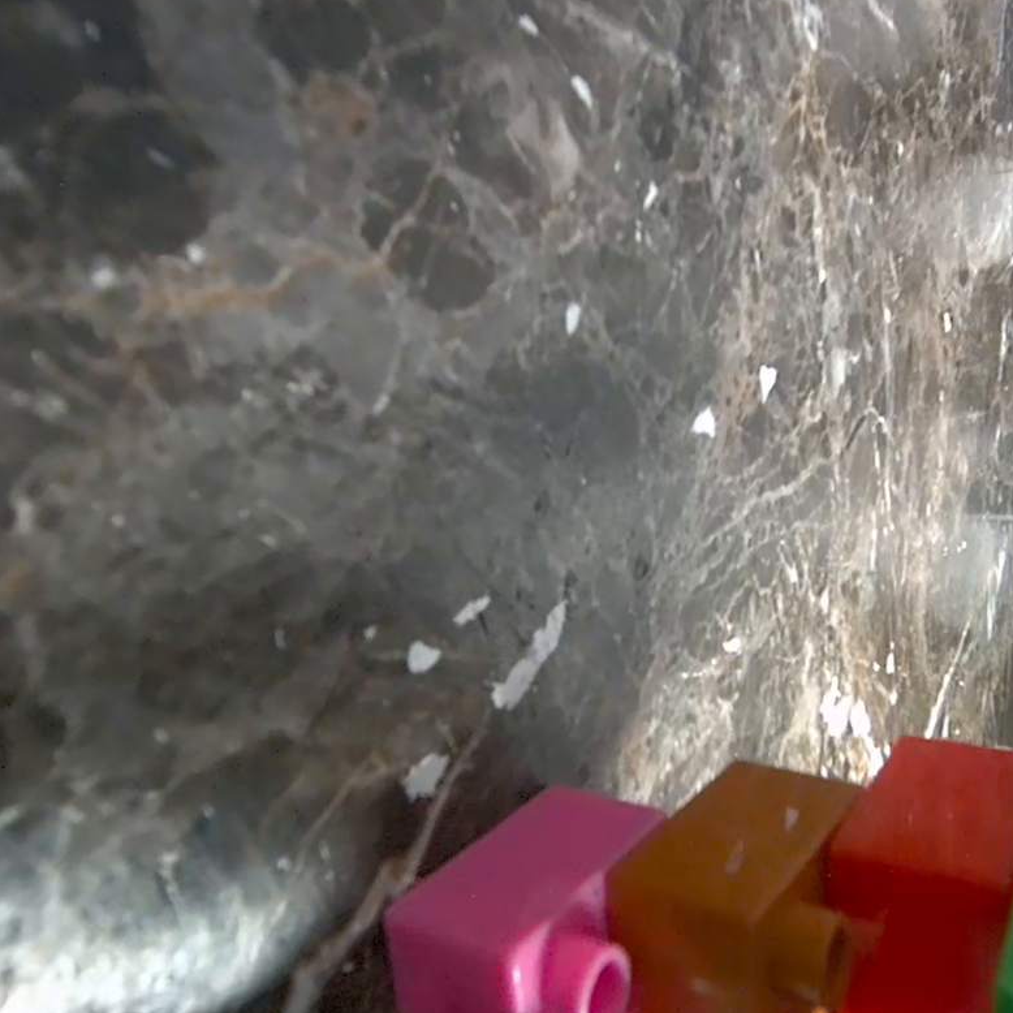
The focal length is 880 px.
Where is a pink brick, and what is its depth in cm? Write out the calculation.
Position in the image: (508, 968)
Edge pixels: (398, 996), (624, 1010)
Span in the image = sqrt((624 - 398)**2 + (1010 - 996)**2) = 226 px
Physical span ~ 2.5 cm
Distance = focal length * physical span / span in the image = 880 * 2.5 / 226 = 9.7 cm
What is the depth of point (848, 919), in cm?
9.9
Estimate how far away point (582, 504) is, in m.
0.126
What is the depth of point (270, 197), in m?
0.083
